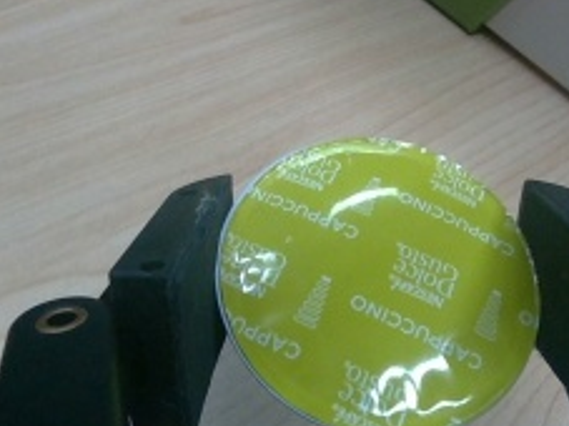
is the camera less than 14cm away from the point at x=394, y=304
Yes.
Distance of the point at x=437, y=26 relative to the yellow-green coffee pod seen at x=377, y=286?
20.6cm.
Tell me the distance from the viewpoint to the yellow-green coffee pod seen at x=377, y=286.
8.1cm.
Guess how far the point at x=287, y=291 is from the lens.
8.2cm.
